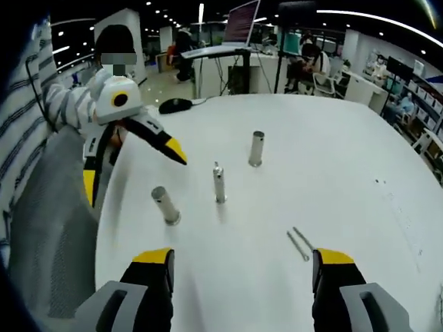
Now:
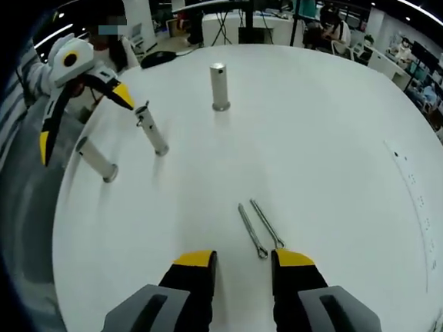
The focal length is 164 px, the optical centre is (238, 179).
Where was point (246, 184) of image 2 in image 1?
[288, 218]
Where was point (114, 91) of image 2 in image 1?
[167, 144]
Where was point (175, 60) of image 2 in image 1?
[193, 109]
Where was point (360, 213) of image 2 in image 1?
[357, 225]
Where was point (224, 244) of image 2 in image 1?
[284, 257]
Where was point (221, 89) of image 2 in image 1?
[258, 150]
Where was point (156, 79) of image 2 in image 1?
[182, 129]
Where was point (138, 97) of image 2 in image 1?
hidden
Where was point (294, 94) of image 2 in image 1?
[302, 147]
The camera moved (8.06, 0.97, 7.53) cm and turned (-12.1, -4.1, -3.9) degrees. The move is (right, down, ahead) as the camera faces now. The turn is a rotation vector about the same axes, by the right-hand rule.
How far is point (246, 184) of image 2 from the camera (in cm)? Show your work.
Match in image 1: (288, 218)
Lens distortion: small
Corrected for the turn = (288, 218) rotated by (12.1, 4.1, 3.9) degrees = (298, 187)
Parallax in x = 298 - 246 = 52 px
Pixels from centre = 298 - 238 = 60 px
Depth = (focal length · move right - pixels from centre · move ahead) / parallax = (164 · 8.06 - 60 · 7.53) / 52 = (1321.84 - 451.8) / 52 = 870.04 / 52 = 16.7 cm
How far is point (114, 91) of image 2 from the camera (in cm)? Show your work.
Match in image 1: (167, 144)
Lens distortion: too large to triangulate
Depth by eye ≈ 15.1 cm
